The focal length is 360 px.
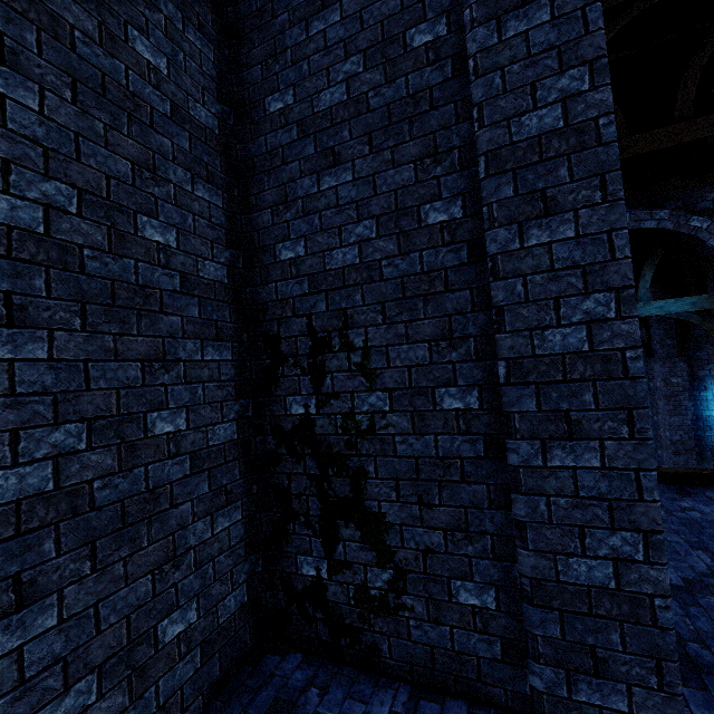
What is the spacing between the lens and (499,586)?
9.05 feet

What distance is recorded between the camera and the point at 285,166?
142 inches

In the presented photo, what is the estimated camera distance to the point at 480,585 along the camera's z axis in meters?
2.82

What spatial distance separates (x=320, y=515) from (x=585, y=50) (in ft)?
13.4

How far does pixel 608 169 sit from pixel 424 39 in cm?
199

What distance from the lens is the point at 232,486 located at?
3.42 metres

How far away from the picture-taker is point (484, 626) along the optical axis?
9.19ft

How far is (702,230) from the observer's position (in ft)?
29.0

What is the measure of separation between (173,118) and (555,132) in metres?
3.13

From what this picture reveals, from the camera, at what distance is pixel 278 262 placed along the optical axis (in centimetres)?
364

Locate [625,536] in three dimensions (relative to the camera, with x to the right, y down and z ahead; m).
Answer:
(1.66, 1.11, 2.20)

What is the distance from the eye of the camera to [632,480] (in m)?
2.19

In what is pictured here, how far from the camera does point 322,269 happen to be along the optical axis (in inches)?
135

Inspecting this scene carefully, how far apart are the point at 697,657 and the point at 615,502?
2.23m

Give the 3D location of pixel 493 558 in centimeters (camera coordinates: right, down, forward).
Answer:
(106, 157, 278)

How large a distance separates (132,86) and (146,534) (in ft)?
11.4

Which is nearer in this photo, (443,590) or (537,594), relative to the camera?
(537,594)

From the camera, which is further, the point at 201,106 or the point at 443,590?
the point at 201,106

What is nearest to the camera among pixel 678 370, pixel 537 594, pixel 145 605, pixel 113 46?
pixel 537 594

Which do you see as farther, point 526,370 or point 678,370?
point 678,370

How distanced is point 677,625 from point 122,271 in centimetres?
580

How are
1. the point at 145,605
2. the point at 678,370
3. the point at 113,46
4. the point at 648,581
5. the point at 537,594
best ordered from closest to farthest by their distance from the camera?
the point at 648,581
the point at 537,594
the point at 145,605
the point at 113,46
the point at 678,370

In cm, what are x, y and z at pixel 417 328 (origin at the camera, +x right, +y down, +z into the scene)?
(52, -24, 304)
